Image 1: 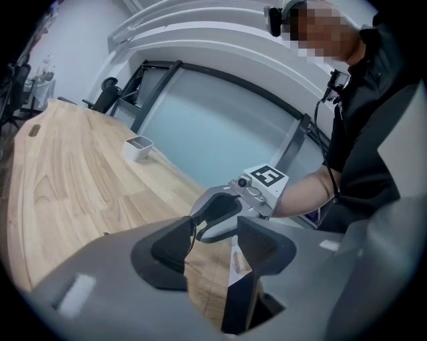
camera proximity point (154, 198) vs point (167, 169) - point (154, 198)
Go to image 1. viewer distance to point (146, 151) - 0.436 m
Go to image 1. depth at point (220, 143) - 1.017 m
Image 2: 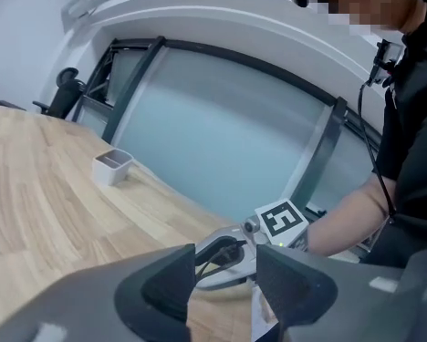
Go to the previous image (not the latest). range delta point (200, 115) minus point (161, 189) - 0.692 m
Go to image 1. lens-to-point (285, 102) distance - 0.808 m
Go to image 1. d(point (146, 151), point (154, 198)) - 0.278 m
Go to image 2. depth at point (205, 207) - 1.066 m
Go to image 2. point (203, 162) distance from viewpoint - 1.067 m
